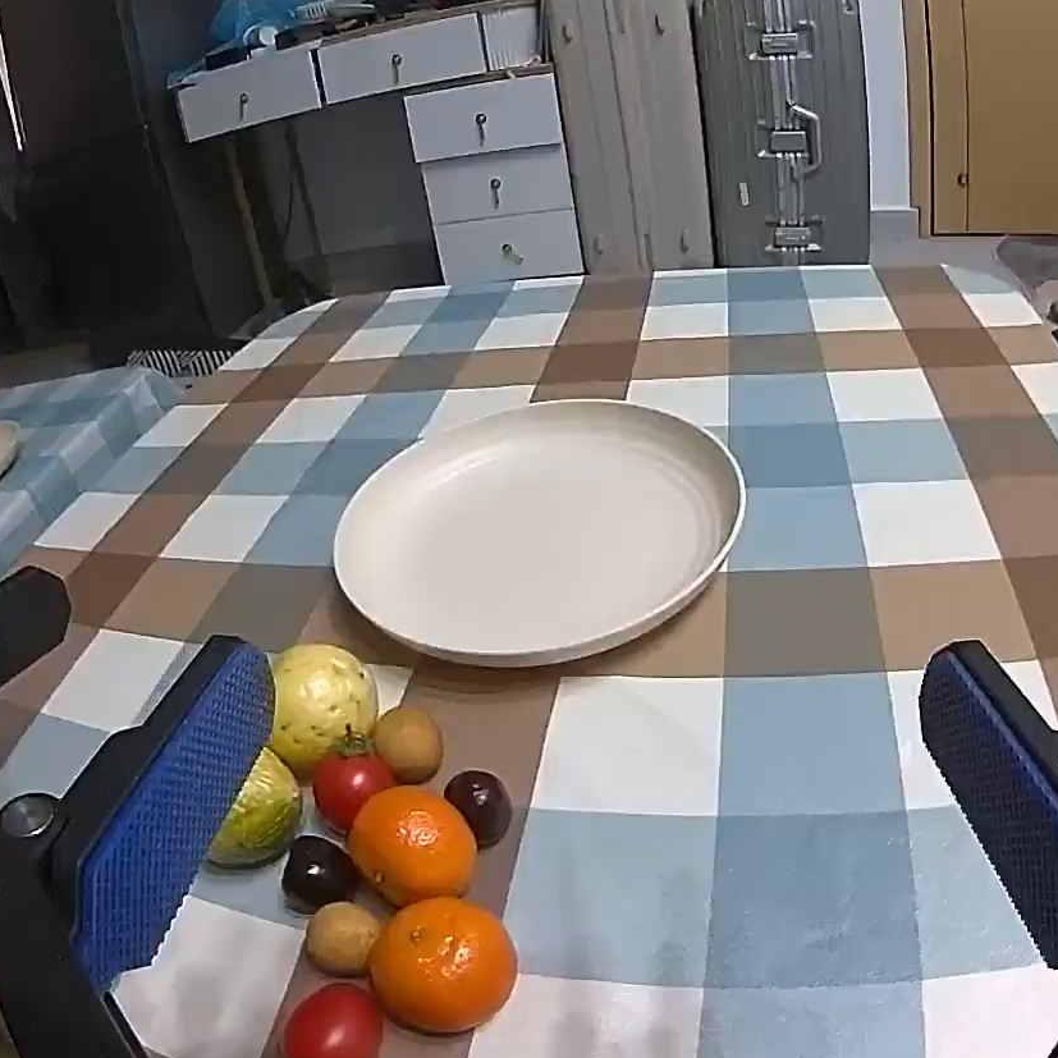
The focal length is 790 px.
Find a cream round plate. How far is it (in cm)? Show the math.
Position in the image: (543, 532)
Edges: (345, 590), (741, 477)
Size in pixels = sqrt((741 - 345)**2 + (590 - 477)**2) = 412 px
Real size ~ 18.9 cm
Distance from the camera = focal length * real size / size in pixels = 790 * 18.9 / 412 = 36.2 cm
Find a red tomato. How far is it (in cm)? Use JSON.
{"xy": [337, 1029], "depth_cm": 15.7}
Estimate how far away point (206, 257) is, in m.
2.02
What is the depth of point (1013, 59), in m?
2.01
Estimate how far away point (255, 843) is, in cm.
21.8
